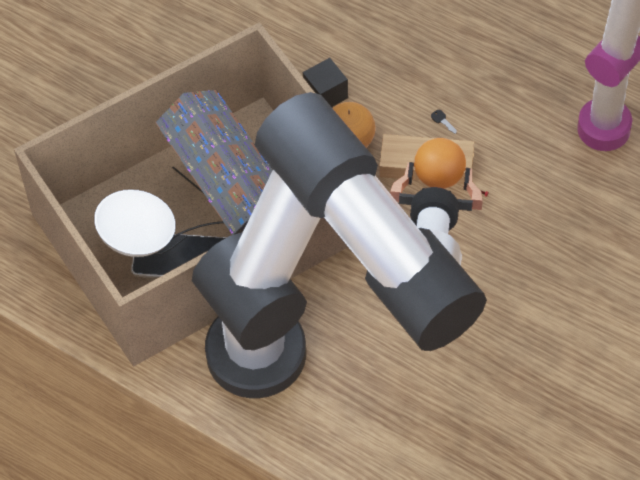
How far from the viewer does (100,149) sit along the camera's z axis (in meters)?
2.942

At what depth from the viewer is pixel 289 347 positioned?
2.820 m

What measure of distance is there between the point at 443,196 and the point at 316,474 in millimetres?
415

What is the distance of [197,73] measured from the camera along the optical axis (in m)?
2.936

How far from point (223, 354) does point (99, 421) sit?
3.376ft

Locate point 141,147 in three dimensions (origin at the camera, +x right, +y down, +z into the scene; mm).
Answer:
(-261, -135, 2997)

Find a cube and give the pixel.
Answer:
(327, 81)

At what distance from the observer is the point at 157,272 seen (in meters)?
2.916

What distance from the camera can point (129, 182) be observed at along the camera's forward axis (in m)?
3.007

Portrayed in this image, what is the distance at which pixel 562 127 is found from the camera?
3.040 meters

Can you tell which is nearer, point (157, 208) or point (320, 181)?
point (320, 181)

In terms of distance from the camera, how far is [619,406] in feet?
9.177

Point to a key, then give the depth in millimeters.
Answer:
(441, 118), 3050 millimeters

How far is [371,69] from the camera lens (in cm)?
310.5

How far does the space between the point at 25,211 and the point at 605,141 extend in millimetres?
853

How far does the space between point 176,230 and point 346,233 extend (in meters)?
0.485

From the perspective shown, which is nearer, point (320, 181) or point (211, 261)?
point (320, 181)

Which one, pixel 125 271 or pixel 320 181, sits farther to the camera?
pixel 125 271

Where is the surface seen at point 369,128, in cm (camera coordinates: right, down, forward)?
(7.2, -16.2, 298.3)
